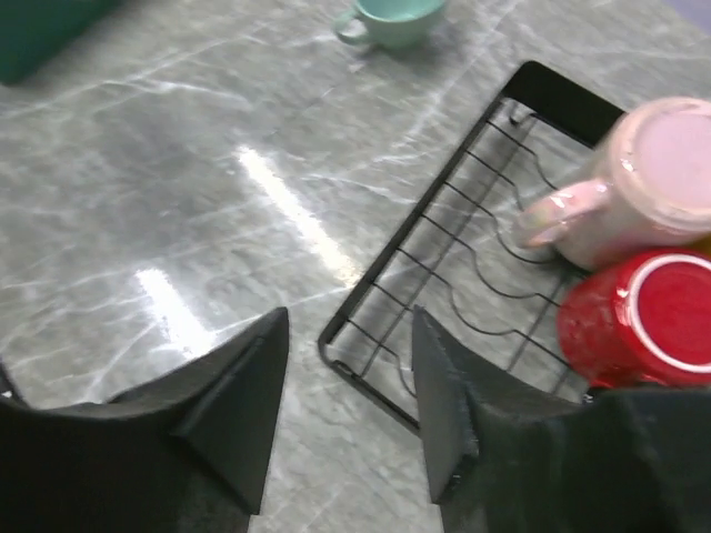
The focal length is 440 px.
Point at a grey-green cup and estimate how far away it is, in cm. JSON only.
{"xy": [396, 22], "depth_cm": 37.3}
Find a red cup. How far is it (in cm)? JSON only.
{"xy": [636, 321], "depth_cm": 25.0}
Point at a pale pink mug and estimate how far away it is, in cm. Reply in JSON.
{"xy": [640, 194], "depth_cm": 24.3}
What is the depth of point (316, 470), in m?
0.337
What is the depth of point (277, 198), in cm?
39.8
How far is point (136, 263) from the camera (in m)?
0.387
